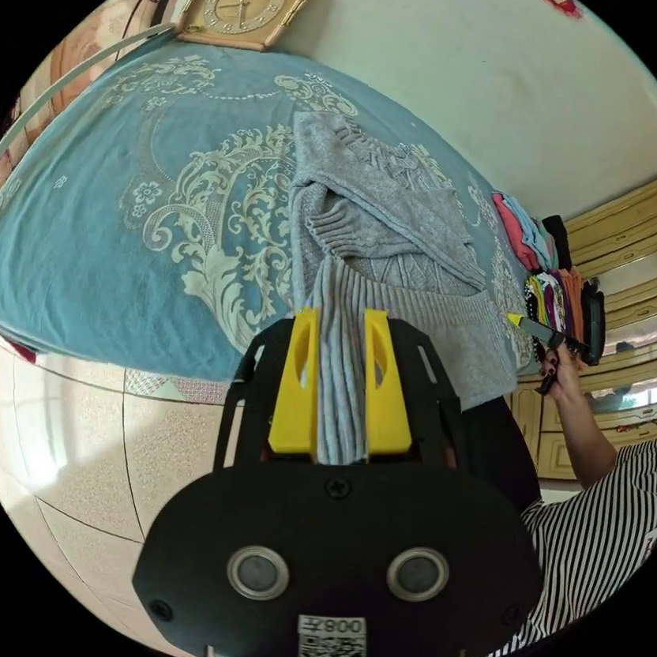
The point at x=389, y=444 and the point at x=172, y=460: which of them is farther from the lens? point at x=172, y=460
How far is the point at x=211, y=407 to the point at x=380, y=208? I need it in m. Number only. 0.760
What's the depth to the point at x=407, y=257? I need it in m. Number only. 0.366
